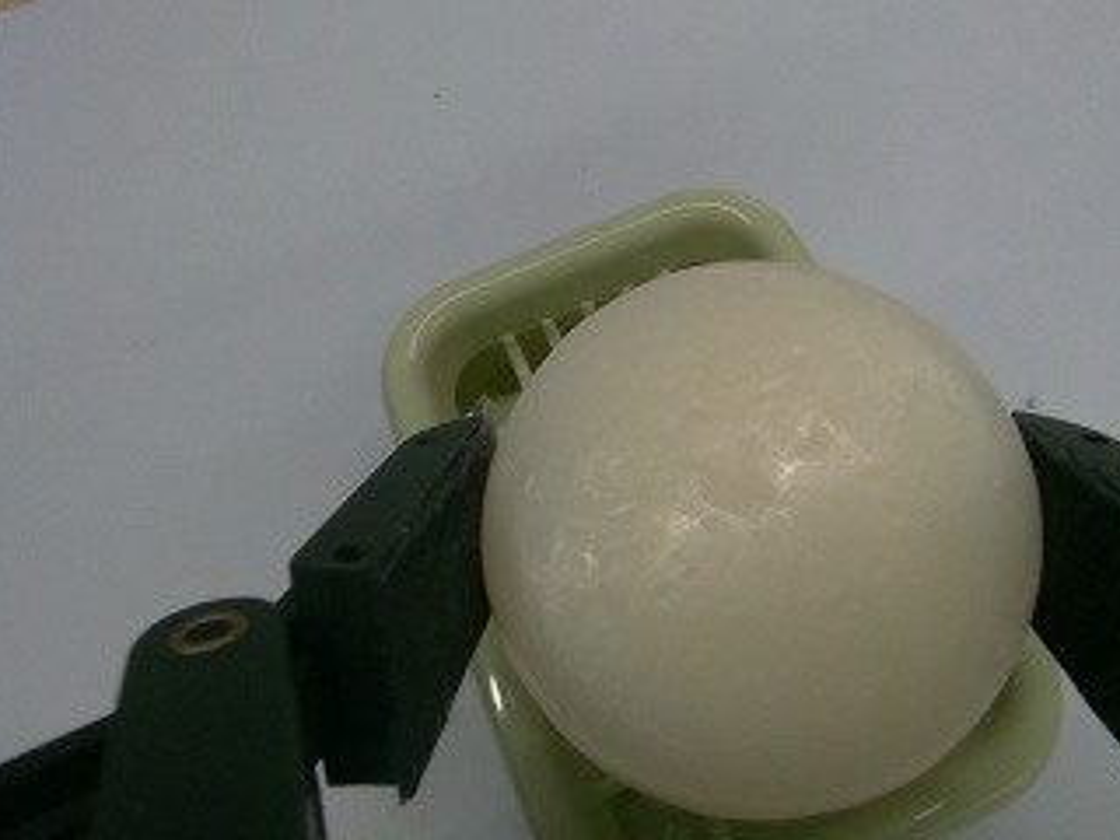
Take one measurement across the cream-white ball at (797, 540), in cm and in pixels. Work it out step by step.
True size ≈ 6.1 cm
Opposite edges: (484, 540), (1041, 540)
Size in the image = 1041 − 484 = 557 px
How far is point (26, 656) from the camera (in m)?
0.156
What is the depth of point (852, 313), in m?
0.085
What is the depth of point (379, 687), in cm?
6.8
